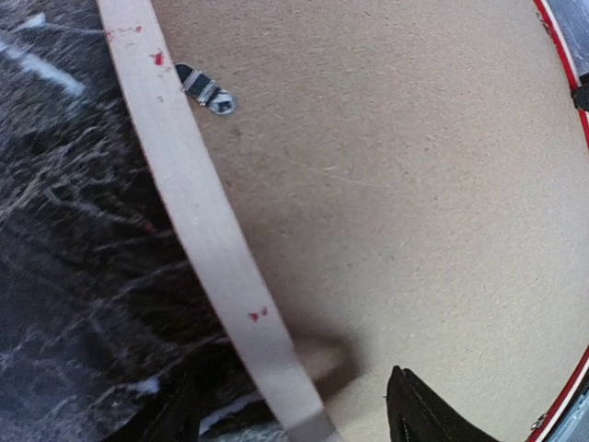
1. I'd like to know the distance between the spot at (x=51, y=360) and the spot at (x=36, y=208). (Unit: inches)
2.0 inches.
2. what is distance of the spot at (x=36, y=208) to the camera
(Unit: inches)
3.1 inches.
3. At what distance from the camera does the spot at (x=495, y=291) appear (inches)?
5.5 inches.
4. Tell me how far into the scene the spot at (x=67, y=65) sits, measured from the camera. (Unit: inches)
3.2 inches.
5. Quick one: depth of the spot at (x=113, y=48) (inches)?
3.3 inches.
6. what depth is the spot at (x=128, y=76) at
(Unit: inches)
3.4 inches.
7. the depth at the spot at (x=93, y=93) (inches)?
3.3 inches.
